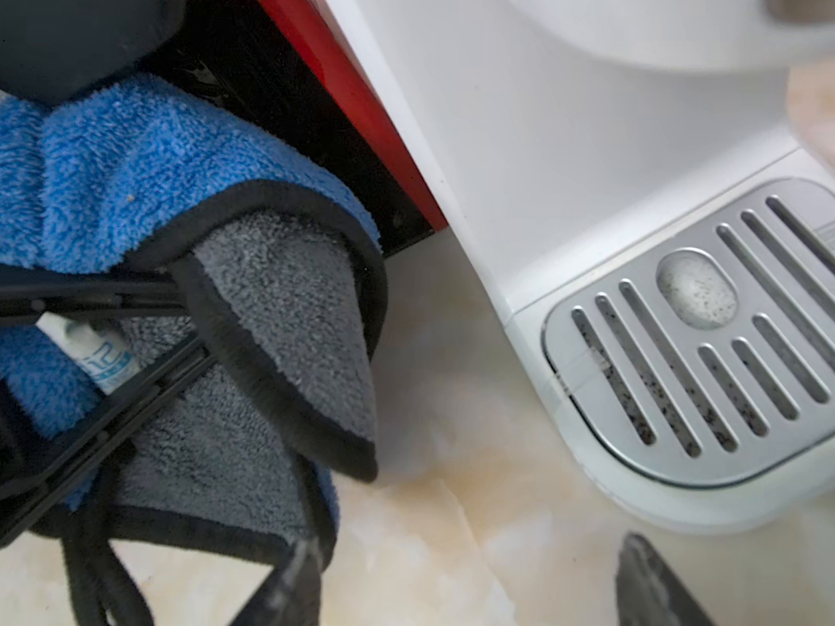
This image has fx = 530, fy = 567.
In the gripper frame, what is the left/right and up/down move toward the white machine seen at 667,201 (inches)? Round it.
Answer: Move 3 inches right and 1 inch up.
